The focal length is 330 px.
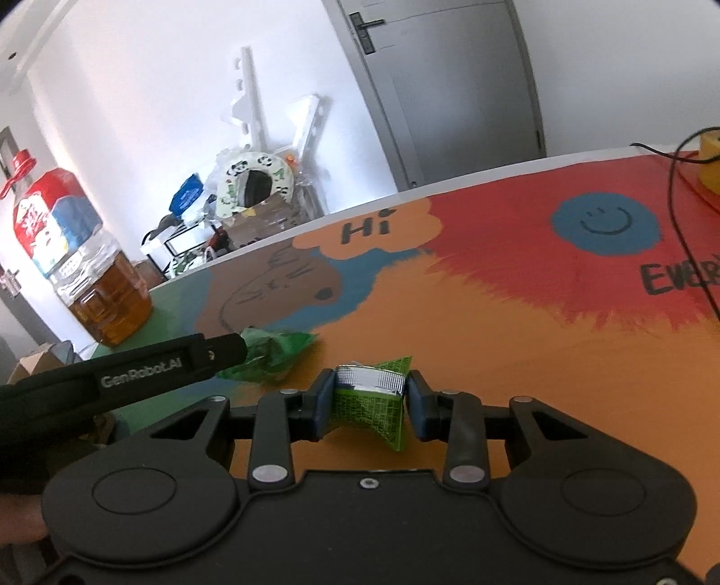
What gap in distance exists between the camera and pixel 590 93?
2.802 ft

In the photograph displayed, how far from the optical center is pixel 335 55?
51.17 inches

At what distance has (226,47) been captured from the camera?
4.036ft

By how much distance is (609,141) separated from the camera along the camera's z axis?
2.851 ft

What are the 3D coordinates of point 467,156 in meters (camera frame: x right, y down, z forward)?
(0.520, -0.753, 1.629)

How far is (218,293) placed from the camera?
0.344 metres

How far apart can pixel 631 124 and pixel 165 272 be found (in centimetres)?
262.9

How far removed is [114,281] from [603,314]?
0.483m

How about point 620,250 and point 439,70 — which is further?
point 439,70

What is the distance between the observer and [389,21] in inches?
46.22

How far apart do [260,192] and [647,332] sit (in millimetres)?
1620

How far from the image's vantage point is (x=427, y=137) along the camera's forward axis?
5.178 feet

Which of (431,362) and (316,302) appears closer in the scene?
(431,362)

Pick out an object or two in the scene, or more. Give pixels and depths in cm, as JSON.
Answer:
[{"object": "small green snack packet", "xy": [374, 405], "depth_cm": 12.5}]

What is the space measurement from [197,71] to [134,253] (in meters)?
1.480

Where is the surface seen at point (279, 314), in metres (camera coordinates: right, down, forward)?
(-0.074, 0.014, 0.271)

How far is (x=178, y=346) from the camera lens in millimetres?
118

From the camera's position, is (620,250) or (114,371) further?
(620,250)
